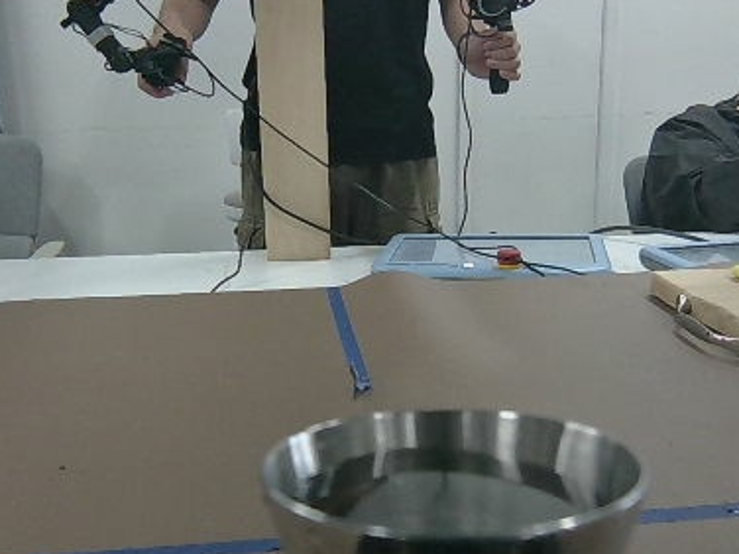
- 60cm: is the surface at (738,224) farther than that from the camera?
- yes
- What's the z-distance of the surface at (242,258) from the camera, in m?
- Estimated at 1.363m.
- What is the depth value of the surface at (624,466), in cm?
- Estimated at 22.7cm.
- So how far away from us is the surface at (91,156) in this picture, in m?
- About 2.544m.
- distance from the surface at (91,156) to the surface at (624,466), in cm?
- The distance is about 249.1cm.
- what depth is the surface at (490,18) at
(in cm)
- I'd say 142.7cm.
